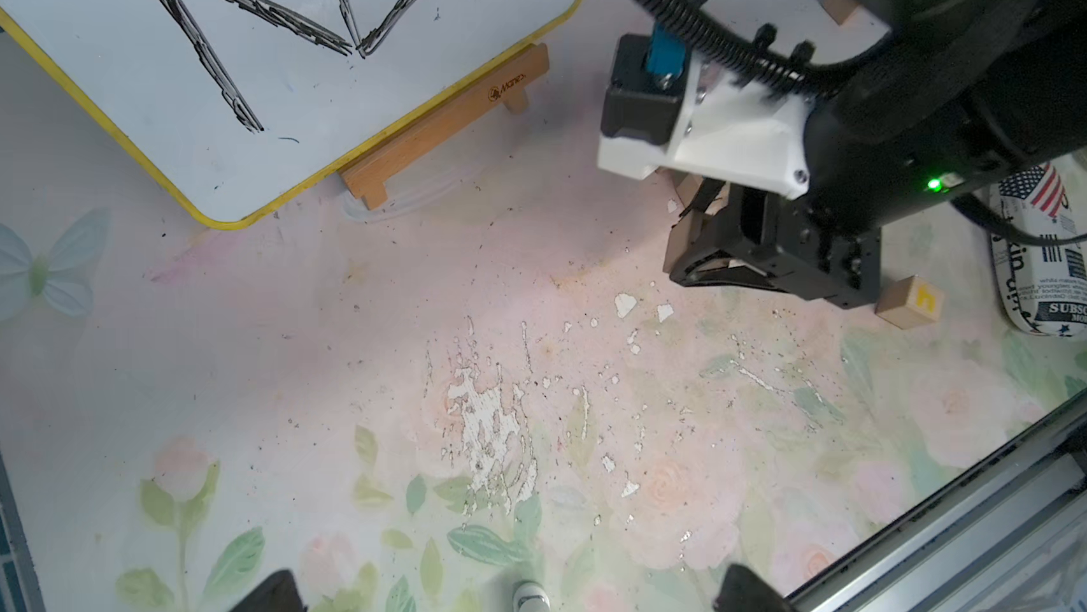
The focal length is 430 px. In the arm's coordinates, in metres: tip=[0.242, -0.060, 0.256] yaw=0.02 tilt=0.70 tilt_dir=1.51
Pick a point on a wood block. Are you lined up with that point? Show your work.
Wood block: at (910, 304)
Going straight down, the gripper lands at: (487, 474)
Gap right in the picture ≈ 0.349 m
Gap up in the picture ≈ 0.125 m
Picture right, in the arm's axes = (cos(yaw), sin(yaw)) = (cos(0.02), sin(0.02)) = (1.000, 0.020)
Picture up, in the arm's axes = (-sin(yaw), cos(yaw)) = (-0.020, 1.000)
Move = gap right × picture right + gap up × picture up = 0.349 × (1.000, 0.020) + 0.125 × (-0.020, 1.000) = (0.346, 0.132) m
New position = tip + move = (0.242, -0.060) + (0.346, 0.132) = (0.588, 0.072) m
Distance to move = √(0.346² + 0.132²) = 0.370 m
Lined up (within 0.02 m)? 0.370 ≥ 0.02, so no
